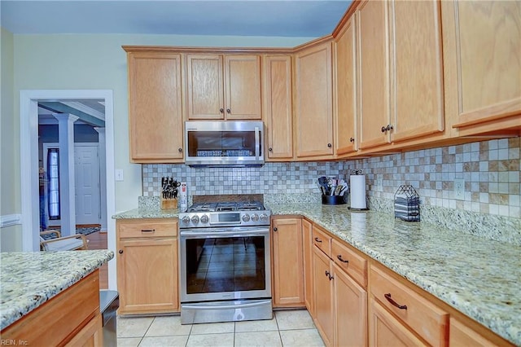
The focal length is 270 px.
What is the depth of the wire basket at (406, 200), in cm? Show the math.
Edges: (407, 184), (407, 221)
Actual size ~ 23.0 cm
Size in the image = 221 - 184 = 37 px
Distance = focal length * actual size / size in the image = 270 * 23.0 / 37 = 167.8 cm
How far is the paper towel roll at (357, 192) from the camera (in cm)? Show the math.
Edges: (358, 174), (358, 209)
Actual size ~ 28.5 cm
Size in the image = 209 - 174 = 35 px
Distance = focal length * actual size / size in the image = 270 * 28.5 / 35 = 219.9 cm
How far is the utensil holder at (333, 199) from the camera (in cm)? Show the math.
Edges: (321, 199), (345, 200)
Actual size ~ 22.3 cm
Size in the image = sqrt((345 - 321)**2 + (200 - 199)**2) = 24 px
Distance = focal length * actual size / size in the image = 270 * 22.3 / 24 = 250.9 cm
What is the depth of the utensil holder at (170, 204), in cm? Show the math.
Edges: (161, 204), (178, 203)
Actual size ~ 15.8 cm
Size in the image = sqrt((178 - 161)**2 + (204 - 203)**2) = 17 px
Distance = focal length * actual size / size in the image = 270 * 15.8 / 17 = 250.9 cm
